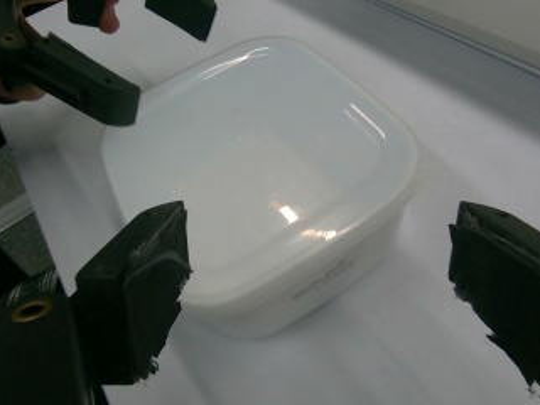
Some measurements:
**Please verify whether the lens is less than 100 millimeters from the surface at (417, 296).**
No.

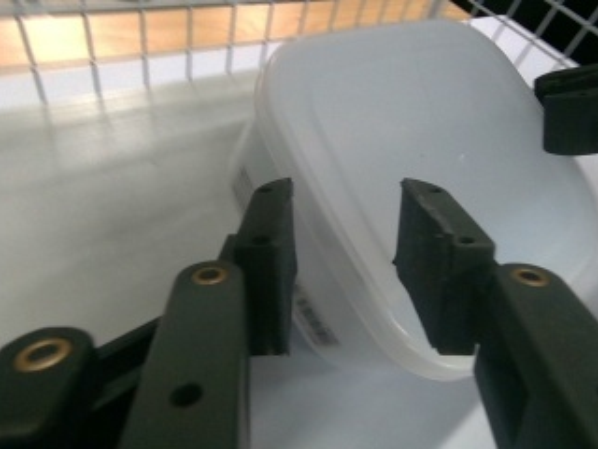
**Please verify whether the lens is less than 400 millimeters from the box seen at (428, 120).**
Yes.

